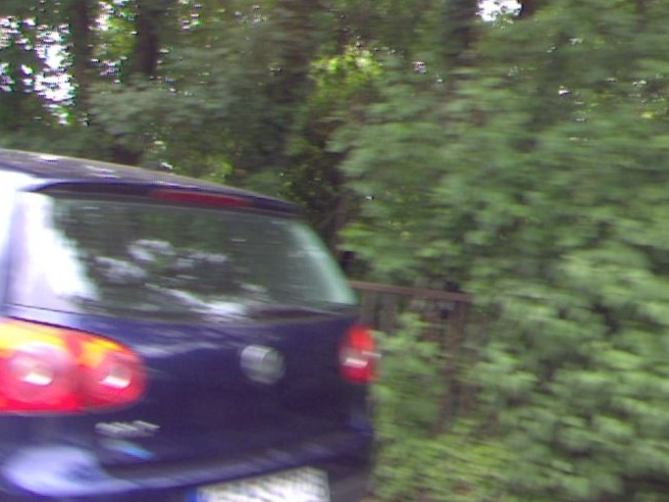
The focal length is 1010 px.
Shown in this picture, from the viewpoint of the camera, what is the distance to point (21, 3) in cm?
781

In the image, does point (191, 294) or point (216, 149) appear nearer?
point (191, 294)

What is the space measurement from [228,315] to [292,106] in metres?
4.05

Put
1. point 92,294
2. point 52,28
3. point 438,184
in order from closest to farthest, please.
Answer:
point 92,294 < point 438,184 < point 52,28

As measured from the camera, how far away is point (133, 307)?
10.2 feet

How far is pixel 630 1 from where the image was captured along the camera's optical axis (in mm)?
5206

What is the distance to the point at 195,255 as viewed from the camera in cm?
380

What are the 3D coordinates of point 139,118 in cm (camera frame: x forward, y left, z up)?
(628, 110, 74)

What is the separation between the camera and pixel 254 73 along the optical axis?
247 inches

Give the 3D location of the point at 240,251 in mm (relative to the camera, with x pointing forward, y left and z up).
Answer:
(4102, 351, -2)

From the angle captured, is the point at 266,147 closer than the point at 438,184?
No

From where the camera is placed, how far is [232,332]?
3.22 metres

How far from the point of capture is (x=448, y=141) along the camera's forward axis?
4.75 metres

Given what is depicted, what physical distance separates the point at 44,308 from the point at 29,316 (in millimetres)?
74

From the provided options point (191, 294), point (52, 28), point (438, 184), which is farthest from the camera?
point (52, 28)

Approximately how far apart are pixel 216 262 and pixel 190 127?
2.60 metres

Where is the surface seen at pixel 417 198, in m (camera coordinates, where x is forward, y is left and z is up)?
(5.51, -0.45, 0.27)

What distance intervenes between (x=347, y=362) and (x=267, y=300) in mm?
355

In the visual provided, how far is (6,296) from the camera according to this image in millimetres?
3046

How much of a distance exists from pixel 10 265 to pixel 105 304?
0.96 feet

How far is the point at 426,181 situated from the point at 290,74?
183 centimetres

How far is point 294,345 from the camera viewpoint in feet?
11.1

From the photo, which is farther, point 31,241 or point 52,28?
point 52,28
